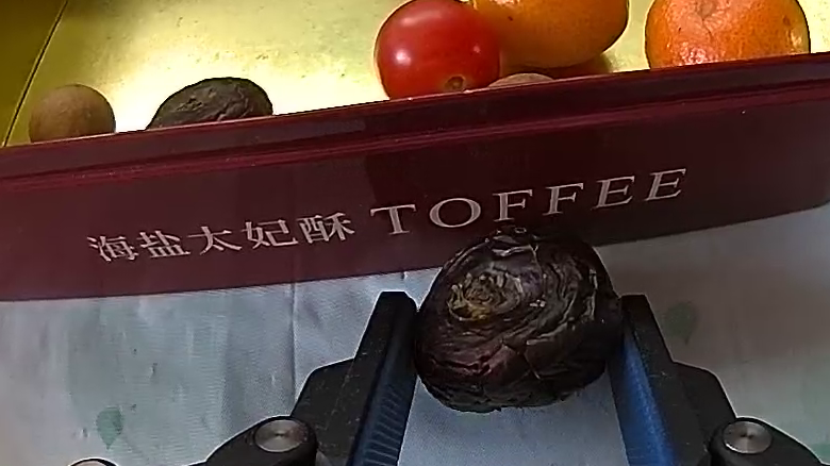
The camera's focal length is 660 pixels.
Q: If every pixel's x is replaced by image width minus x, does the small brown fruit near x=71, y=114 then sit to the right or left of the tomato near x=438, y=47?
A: right
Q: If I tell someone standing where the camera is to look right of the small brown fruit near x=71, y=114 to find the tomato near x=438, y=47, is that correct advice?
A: yes
